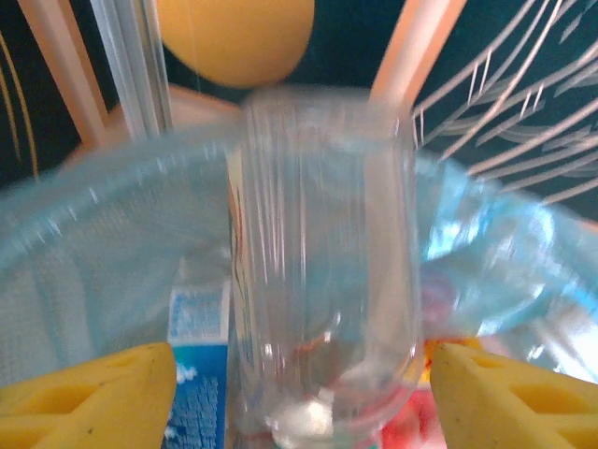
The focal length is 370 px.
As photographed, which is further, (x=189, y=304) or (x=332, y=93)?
(x=332, y=93)

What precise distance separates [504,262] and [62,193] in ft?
0.584

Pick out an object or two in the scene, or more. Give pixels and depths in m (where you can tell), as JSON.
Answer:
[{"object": "blurred clear bottle", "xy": [322, 235]}, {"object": "blue bag", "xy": [94, 235], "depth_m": 0.135}]

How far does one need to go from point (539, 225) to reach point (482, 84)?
214 mm

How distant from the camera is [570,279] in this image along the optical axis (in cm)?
15.6

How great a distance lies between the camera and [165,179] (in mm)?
147

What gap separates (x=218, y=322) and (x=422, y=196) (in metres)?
0.107

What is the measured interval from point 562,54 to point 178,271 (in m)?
0.324

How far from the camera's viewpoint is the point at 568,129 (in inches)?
12.99

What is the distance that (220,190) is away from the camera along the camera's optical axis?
6.25 inches

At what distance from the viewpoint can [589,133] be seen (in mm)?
328

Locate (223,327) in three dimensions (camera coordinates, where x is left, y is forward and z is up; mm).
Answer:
(33, 166, -45)

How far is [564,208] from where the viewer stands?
1.315ft

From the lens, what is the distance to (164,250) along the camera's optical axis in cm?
15.5

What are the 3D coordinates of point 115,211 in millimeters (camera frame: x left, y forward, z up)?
(68, 138, 6)

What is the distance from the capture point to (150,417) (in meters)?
0.081
